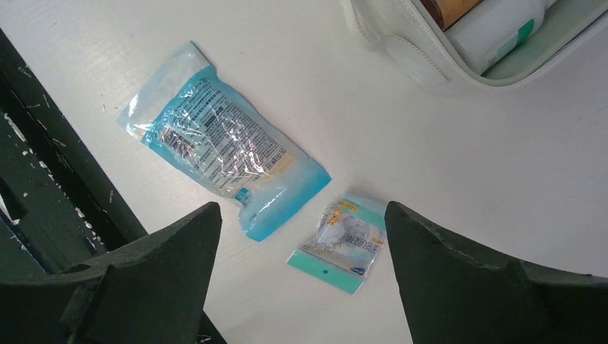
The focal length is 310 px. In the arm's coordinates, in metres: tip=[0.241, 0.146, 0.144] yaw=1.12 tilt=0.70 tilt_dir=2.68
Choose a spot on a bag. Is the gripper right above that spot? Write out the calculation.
Bag: pixel (393, 25)
Going straight down, the gripper lands at: (302, 164)
Gap right in the image ~ 0.062 m
Gap up in the image ~ 0.104 m
Image right, in the arm's axes = (cos(yaw), sin(yaw)) = (cos(1.12), sin(1.12)) = (0.436, 0.900)
Image up, in the arm's axes = (-sin(yaw), cos(yaw)) = (-0.900, 0.436)
Move = gap right * image right + gap up * image up = 0.062 * (0.436, 0.900) + 0.104 * (-0.900, 0.436) = (-0.067, 0.101) m
Target = tip + move = (0.241, 0.146) + (-0.067, 0.101) = (0.174, 0.247) m
Length of the move = sqrt((-0.067)**2 + 0.101**2) = 0.121 m
Lined up (within 0.02 m)? 0.121 >= 0.02, so no
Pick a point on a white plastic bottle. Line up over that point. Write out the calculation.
White plastic bottle: pixel (501, 21)
Going straight down, the gripper lands at: (302, 164)
Gap right in the image ~ 0.144 m
Gap up in the image ~ 0.111 m
Image right, in the arm's axes = (cos(yaw), sin(yaw)) = (cos(1.12), sin(1.12)) = (0.436, 0.900)
Image up, in the arm's axes = (-sin(yaw), cos(yaw)) = (-0.900, 0.436)
Move = gap right * image right + gap up * image up = 0.144 * (0.436, 0.900) + 0.111 * (-0.900, 0.436) = (-0.037, 0.178) m
Target = tip + move = (0.241, 0.146) + (-0.037, 0.178) = (0.204, 0.324) m
Length of the move = sqrt((-0.037)**2 + 0.178**2) = 0.182 m
Lined up to begin with (within 0.02 m)? 0.182 >= 0.02, so no
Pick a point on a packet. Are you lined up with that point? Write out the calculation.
Packet: pixel (188, 116)
Going straight down, the gripper lands at: (302, 164)
Gap right in the image ~ -0.095 m
Gap up in the image ~ 0.043 m
Image right, in the arm's axes = (cos(yaw), sin(yaw)) = (cos(1.12), sin(1.12)) = (0.436, 0.900)
Image up, in the arm's axes = (-sin(yaw), cos(yaw)) = (-0.900, 0.436)
Move = gap right * image right + gap up * image up = -0.095 * (0.436, 0.900) + 0.043 * (-0.900, 0.436) = (-0.080, -0.067) m
Target = tip + move = (0.241, 0.146) + (-0.080, -0.067) = (0.161, 0.079) m
Length of the move = sqrt((-0.080)**2 + (-0.067)**2) = 0.104 m
Lined up (within 0.02 m)? 0.104 >= 0.02, so no
